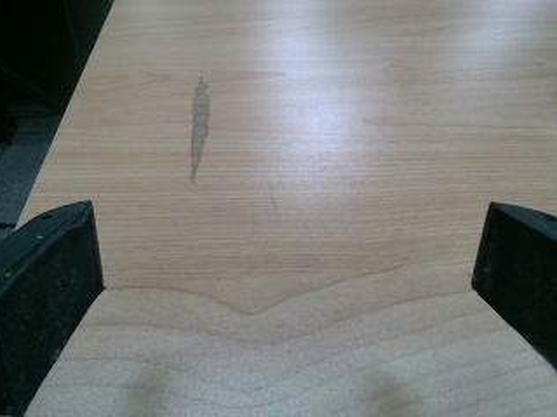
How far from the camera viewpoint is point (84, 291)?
0.251 ft

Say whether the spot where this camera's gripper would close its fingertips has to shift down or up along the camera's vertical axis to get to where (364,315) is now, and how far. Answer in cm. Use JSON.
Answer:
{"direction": "down", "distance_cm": 3.5}

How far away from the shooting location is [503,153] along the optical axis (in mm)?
197

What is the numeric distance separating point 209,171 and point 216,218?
0.030 meters

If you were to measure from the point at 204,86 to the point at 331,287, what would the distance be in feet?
0.496

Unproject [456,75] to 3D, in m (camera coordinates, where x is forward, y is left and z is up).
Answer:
(0.250, -0.113, 0.085)

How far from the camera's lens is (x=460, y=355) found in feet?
0.411

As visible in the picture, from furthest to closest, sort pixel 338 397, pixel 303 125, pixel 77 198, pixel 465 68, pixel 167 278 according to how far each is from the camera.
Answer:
pixel 465 68 > pixel 303 125 > pixel 77 198 > pixel 167 278 > pixel 338 397

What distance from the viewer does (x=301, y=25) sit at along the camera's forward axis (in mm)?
294

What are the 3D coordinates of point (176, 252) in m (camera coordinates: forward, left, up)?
(0.145, 0.040, -0.017)

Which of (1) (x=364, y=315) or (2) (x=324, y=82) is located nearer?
(1) (x=364, y=315)

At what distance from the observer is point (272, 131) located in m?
0.200

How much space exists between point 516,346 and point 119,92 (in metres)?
0.225

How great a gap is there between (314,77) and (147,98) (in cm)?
10.3

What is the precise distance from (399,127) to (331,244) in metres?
0.091

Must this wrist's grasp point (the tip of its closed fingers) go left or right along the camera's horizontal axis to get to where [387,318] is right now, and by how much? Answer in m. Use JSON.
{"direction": "right", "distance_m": 0.036}

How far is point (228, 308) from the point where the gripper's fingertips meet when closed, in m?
0.042

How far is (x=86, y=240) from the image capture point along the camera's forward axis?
77mm

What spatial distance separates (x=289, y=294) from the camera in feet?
0.446

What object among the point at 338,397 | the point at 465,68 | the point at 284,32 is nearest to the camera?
the point at 338,397

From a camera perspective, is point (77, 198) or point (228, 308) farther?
point (77, 198)

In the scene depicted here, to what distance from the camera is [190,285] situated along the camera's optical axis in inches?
5.33

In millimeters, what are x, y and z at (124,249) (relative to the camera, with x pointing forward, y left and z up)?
(144, 61, -16)

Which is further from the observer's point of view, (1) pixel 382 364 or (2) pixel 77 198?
(2) pixel 77 198

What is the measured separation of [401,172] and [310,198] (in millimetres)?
48

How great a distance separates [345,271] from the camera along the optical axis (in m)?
0.144

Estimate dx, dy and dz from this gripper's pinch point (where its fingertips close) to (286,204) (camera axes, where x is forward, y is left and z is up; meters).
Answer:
(0.053, -0.003, 0.004)
